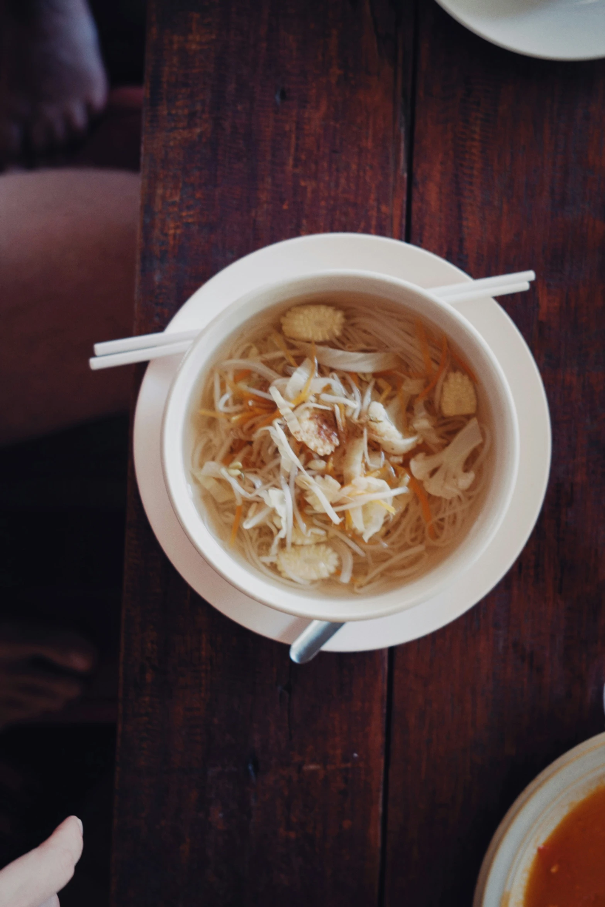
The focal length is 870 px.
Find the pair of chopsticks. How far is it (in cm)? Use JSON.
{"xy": [183, 340], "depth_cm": 42.9}
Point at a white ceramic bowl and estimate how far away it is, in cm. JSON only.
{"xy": [488, 412], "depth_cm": 42.0}
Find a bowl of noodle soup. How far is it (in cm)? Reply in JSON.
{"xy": [341, 445], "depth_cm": 43.5}
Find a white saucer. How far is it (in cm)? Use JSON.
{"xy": [392, 266], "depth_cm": 43.5}
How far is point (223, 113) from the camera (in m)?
0.468
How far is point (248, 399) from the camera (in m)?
0.438
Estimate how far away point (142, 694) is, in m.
0.473
